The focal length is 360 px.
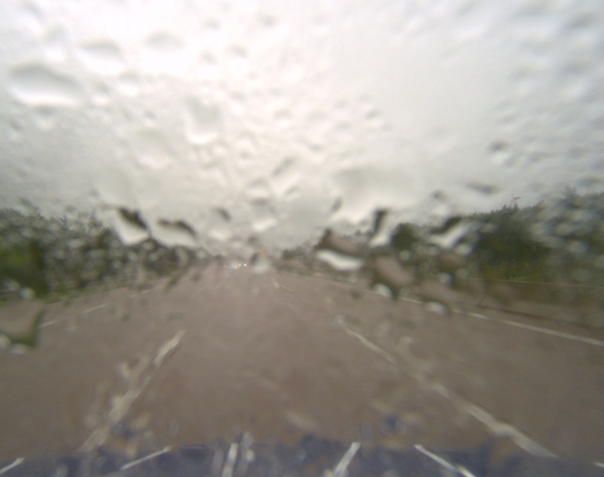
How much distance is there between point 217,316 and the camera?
10197 mm

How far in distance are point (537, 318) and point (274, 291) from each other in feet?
37.1

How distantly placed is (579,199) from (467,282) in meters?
69.9

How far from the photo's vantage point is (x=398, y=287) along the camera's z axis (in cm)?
1662

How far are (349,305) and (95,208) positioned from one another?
192 feet

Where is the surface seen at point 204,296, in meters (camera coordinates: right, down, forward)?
(-4.77, 2.75, 16.26)

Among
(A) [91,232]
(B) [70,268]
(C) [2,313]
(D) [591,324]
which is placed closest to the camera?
(D) [591,324]

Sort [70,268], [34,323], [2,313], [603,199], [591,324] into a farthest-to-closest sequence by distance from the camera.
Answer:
1. [603,199]
2. [70,268]
3. [2,313]
4. [34,323]
5. [591,324]

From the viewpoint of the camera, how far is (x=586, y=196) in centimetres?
6645

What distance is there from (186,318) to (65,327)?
129 inches

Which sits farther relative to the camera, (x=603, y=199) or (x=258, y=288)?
(x=603, y=199)

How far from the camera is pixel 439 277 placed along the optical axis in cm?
1413

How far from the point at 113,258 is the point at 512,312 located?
62.1 meters

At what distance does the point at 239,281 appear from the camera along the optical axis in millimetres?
26976

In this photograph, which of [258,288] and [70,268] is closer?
[258,288]

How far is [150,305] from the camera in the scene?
1307 cm

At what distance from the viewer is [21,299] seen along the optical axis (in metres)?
12.6

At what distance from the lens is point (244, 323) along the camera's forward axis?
920 centimetres

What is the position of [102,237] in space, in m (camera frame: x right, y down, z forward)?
(-35.14, -0.23, 57.20)

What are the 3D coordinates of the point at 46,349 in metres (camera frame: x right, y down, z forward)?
(-5.20, 2.24, 6.29)

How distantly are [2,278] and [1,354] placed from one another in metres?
35.4

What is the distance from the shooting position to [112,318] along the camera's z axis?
9.97m

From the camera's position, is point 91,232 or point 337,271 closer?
point 337,271
